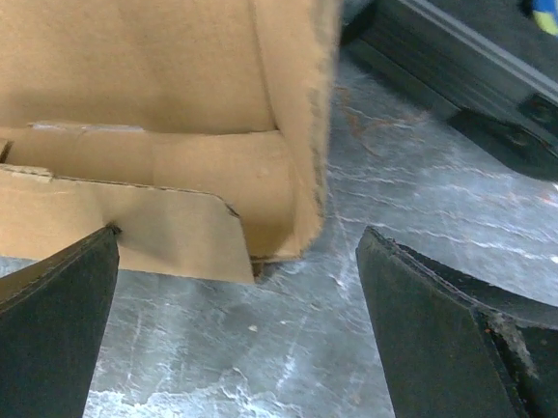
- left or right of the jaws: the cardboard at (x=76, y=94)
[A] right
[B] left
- [B] left
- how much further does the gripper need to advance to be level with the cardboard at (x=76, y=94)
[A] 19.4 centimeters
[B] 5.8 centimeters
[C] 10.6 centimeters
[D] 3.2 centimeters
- [B] 5.8 centimeters
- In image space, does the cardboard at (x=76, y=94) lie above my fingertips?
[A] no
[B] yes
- [B] yes
